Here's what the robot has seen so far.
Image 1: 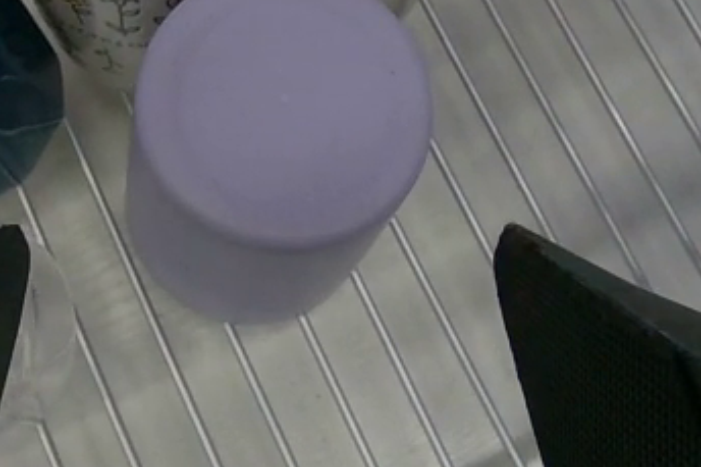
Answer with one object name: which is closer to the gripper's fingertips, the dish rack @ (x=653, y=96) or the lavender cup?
lavender cup
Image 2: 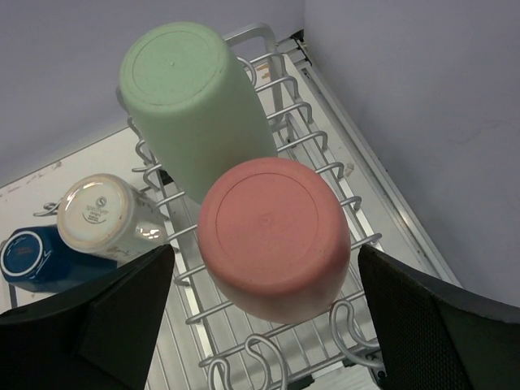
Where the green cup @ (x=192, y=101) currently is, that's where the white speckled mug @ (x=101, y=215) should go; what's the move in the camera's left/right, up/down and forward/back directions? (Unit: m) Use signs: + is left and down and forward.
-0.139, -0.058, -0.193
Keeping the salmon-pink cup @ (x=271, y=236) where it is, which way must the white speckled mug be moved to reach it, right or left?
right
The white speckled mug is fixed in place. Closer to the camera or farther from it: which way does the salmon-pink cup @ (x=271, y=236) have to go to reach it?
farther
